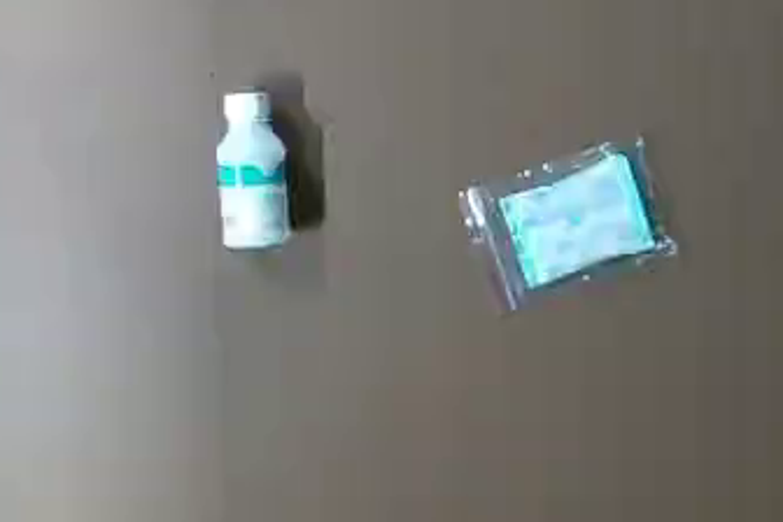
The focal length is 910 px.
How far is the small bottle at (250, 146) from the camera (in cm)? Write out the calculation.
Real span: about 10.0 cm
Opposite edges: (247, 91), (256, 247)
Span in the image = sqrt((256 - 247)^2 + (247 - 91)^2) = 156 px
Depth = focal length * real span / span in the image = 910 * 10.0 / 156 = 58.3 cm
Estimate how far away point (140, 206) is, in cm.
62.7
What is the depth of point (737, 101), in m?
0.596
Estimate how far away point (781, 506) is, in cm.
63.6
